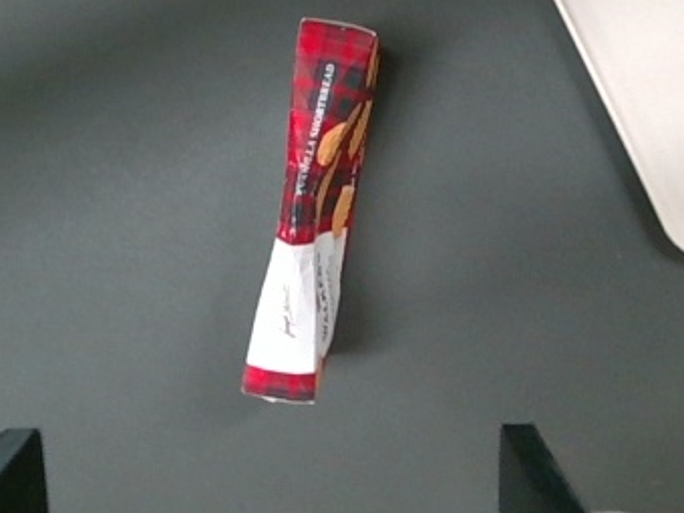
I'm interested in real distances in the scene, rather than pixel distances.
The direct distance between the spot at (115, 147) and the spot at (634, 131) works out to 34cm.
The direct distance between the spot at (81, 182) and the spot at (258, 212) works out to 12cm.
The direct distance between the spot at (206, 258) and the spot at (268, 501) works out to 18cm.
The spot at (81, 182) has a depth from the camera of 52cm.
